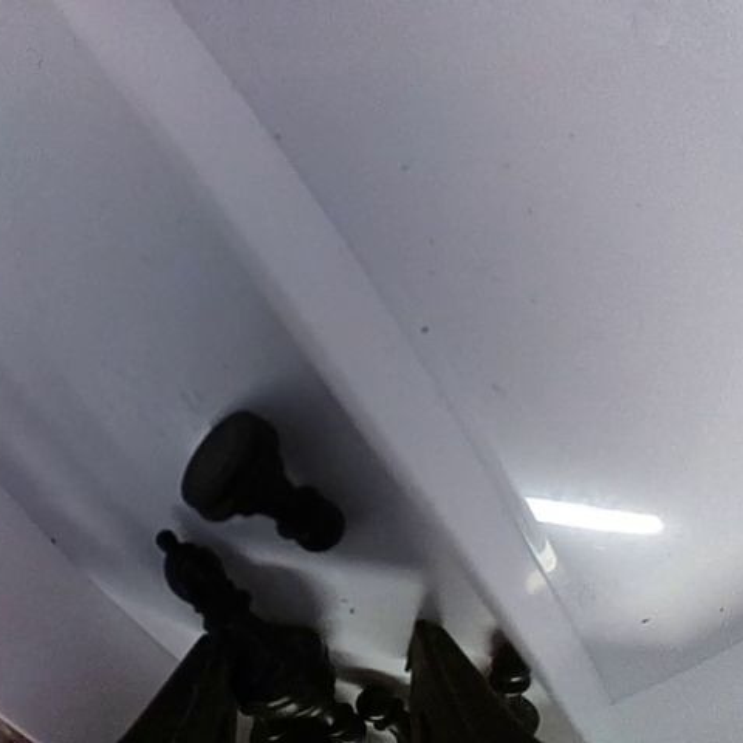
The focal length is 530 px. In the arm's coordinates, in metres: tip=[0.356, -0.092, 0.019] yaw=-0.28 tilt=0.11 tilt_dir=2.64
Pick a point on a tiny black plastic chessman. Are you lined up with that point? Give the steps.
Tiny black plastic chessman: at (236, 472)
Spot straight below the gripper: (323, 655)
Gap right in the image ≈ -0.011 m
Gap up in the image ≈ 0.047 m
Image right, in the arm's axes = (cos(yaw), sin(yaw)) = (cos(-0.28), sin(-0.28)) = (0.961, -0.276)
Image up, in the arm's axes = (-sin(yaw), cos(yaw)) = (0.276, 0.961)
Move = gap right · image right + gap up · image up = -0.011 · (0.961, -0.276) + 0.047 · (0.276, 0.961) = (0.002, 0.048) m
New position = tip + move = (0.356, -0.092) + (0.002, 0.048) = (0.358, -0.044) m
Length of the move = √(0.002² + 0.048²) = 0.048 m
Lined up (within 0.02 m)? 0.048 ≥ 0.02, so no
